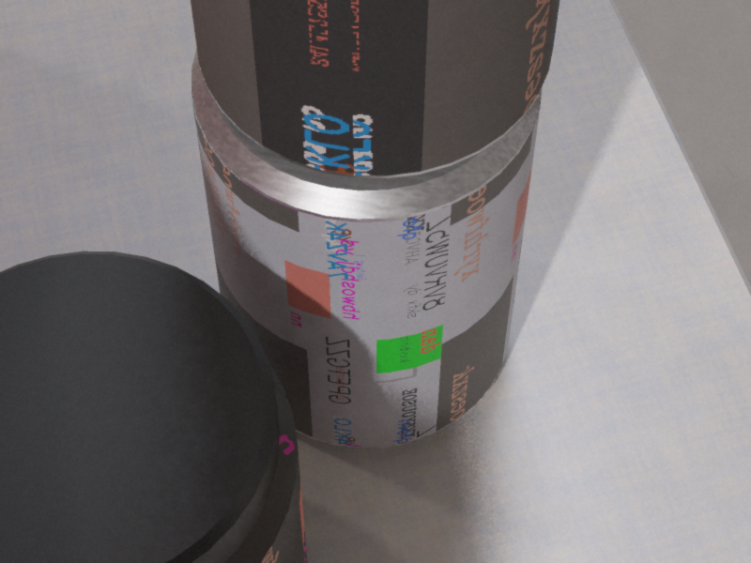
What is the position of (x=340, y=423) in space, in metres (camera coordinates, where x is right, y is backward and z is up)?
(-0.009, -0.417, -0.035)

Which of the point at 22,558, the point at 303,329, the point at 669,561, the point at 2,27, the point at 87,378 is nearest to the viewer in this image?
the point at 22,558

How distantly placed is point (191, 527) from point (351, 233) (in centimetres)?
6.9

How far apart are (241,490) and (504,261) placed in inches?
3.72

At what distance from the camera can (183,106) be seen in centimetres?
49.0

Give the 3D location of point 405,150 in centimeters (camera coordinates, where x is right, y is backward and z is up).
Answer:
(0.6, -32.9, 2.5)

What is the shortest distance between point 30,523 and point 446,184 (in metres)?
0.104

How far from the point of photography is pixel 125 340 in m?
0.338

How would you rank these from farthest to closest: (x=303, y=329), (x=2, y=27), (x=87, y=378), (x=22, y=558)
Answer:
(x=2, y=27)
(x=303, y=329)
(x=87, y=378)
(x=22, y=558)

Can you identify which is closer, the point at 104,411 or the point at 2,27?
the point at 104,411

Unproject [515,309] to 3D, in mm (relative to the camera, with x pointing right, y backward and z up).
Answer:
(37, -454, -7)

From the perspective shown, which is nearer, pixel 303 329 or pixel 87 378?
pixel 87 378

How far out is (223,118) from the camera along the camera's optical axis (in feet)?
1.145

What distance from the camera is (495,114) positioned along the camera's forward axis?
0.332 meters

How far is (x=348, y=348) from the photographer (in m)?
0.385

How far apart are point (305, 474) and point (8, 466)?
0.386ft

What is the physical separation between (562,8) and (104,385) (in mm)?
231

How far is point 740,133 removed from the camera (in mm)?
1580

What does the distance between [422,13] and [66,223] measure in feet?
0.649

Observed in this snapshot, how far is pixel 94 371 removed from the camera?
334mm

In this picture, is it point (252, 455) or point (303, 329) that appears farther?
point (303, 329)

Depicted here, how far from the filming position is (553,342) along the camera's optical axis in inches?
17.64

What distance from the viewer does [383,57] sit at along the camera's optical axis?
0.305 meters
